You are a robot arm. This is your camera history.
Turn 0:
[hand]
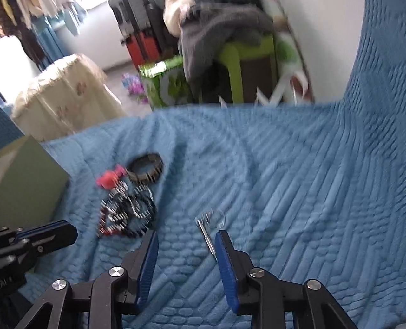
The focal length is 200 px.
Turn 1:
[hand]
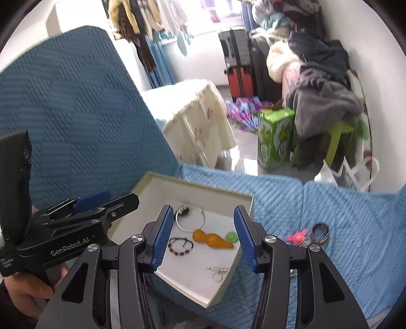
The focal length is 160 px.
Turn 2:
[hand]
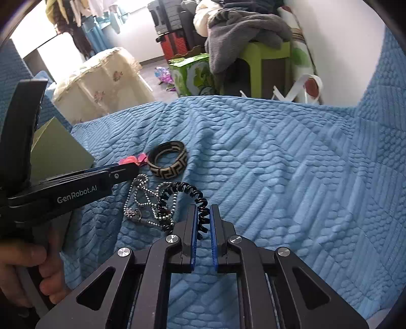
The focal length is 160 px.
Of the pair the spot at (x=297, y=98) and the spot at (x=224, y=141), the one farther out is the spot at (x=297, y=98).
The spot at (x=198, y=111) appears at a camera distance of 22.2 cm.
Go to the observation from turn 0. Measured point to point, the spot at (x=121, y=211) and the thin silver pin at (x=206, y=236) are 10.5 cm apart.
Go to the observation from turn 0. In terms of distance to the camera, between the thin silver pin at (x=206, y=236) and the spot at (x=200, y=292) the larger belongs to the thin silver pin at (x=206, y=236).
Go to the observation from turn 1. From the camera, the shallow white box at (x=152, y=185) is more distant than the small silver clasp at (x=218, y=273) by 11.1 cm.
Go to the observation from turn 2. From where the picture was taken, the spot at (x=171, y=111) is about 24.2 cm away.
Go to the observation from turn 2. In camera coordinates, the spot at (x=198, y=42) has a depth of 98.6 cm.
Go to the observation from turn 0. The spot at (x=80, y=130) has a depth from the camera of 64.4 cm.
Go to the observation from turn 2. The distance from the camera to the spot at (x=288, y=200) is 13.9 cm.
